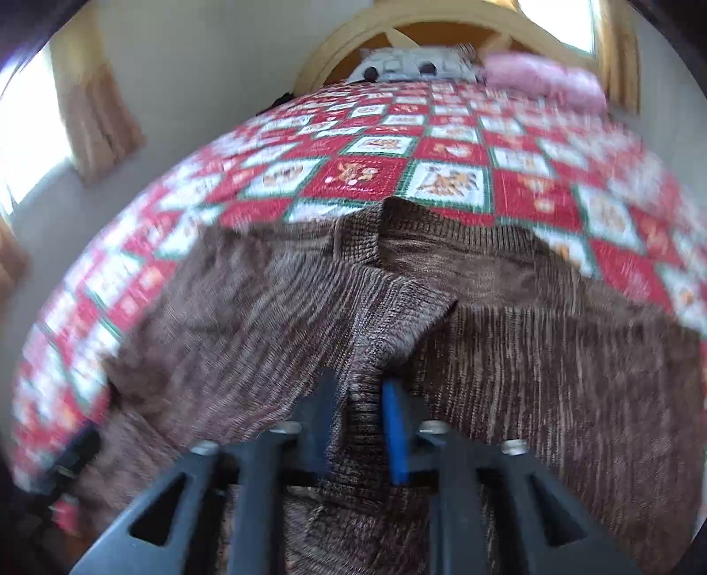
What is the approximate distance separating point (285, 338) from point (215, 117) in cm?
186.5

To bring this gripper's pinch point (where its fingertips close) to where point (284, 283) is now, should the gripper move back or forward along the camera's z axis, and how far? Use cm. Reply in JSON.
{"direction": "forward", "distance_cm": 4.6}

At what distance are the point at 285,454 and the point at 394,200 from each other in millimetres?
176

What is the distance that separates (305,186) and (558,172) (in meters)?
0.316

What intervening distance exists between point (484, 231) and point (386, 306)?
0.102 meters

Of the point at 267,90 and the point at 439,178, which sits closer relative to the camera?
the point at 439,178

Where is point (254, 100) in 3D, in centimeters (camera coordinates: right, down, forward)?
(-71.0, -142.6, 140.4)

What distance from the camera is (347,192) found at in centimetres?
24.2

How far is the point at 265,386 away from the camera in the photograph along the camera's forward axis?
0.134 m

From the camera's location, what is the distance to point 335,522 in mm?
80

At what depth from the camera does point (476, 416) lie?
105 mm

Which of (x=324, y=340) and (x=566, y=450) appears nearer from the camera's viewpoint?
(x=566, y=450)

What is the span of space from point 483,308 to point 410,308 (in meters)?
0.043

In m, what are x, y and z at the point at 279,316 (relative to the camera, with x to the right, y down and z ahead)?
(-0.046, 0.008, 0.160)

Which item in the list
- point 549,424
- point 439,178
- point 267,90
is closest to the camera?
point 549,424

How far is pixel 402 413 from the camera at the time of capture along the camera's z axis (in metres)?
0.084

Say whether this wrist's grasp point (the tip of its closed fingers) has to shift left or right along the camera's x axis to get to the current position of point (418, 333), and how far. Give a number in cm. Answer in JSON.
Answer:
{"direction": "right", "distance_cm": 2.7}

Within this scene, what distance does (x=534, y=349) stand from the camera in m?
0.118

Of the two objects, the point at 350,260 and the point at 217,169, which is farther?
the point at 217,169

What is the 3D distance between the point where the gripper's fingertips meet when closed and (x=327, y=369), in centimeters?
1.6

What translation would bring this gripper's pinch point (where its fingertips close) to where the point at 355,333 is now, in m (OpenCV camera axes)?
(-0.002, -0.021, 0.012)

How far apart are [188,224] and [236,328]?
0.213 metres

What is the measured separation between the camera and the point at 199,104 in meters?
1.112

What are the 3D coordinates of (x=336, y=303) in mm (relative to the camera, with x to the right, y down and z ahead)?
(-12, -1, 157)

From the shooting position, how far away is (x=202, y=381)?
14.0cm

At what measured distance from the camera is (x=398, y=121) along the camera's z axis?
40.4 cm

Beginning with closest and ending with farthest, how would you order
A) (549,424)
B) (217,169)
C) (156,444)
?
(549,424), (156,444), (217,169)
